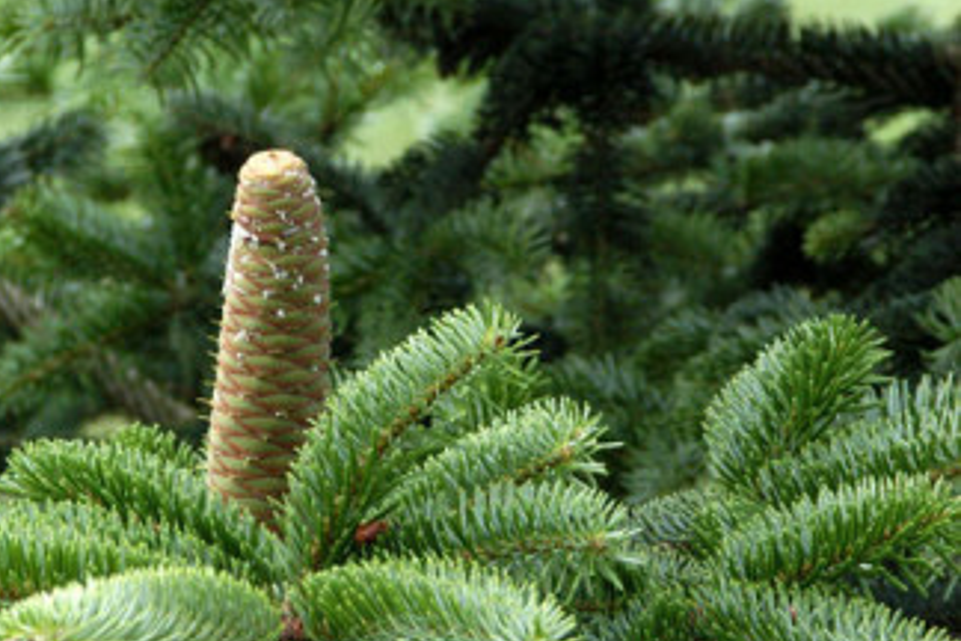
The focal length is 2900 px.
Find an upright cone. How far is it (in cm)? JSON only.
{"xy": [271, 333], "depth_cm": 113.6}
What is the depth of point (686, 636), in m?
1.123
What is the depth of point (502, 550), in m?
1.092
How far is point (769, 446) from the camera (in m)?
1.190
